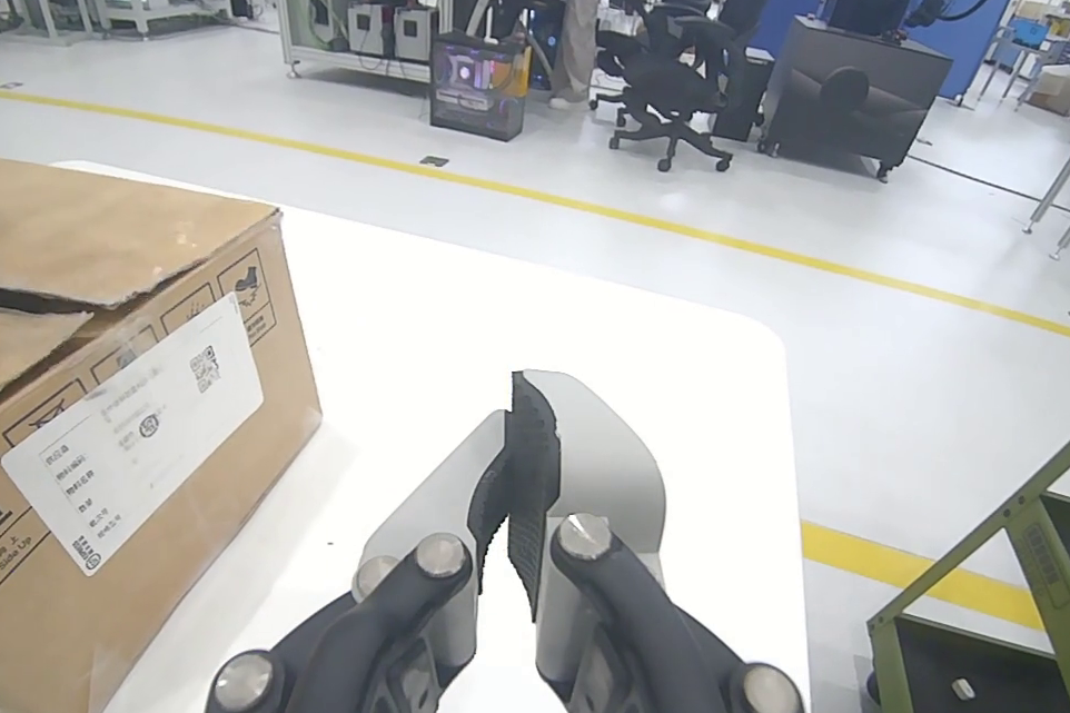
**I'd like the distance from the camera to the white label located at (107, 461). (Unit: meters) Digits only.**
0.229

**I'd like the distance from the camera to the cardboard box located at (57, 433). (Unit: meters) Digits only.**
0.203

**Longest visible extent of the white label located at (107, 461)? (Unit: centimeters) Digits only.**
12.5

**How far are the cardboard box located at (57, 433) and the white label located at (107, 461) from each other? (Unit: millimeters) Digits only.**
28

